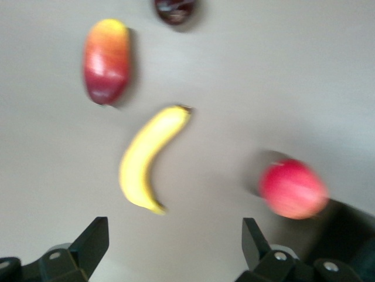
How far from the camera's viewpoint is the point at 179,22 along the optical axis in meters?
0.298

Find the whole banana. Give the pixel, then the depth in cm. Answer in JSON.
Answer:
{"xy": [149, 159], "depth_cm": 36.3}

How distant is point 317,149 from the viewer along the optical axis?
1.089 ft

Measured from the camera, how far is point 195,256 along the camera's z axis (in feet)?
1.345

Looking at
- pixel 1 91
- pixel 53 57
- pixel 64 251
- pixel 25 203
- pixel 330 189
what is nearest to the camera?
pixel 64 251

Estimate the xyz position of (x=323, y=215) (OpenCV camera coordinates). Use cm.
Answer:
(20.9, 11.2, 35.1)

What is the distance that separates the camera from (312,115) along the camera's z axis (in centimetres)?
32.3

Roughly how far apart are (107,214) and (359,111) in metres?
0.441

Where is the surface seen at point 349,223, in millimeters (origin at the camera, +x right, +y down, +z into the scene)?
(216, 108, 305)

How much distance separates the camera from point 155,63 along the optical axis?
350 mm

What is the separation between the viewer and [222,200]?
1.236ft

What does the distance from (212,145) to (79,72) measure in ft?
0.823

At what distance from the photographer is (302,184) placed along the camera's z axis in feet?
0.921

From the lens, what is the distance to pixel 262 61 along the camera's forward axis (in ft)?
1.054

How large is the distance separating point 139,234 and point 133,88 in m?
0.265

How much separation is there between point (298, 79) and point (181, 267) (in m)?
0.376

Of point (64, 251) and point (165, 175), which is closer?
point (64, 251)

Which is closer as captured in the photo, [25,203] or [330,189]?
[330,189]
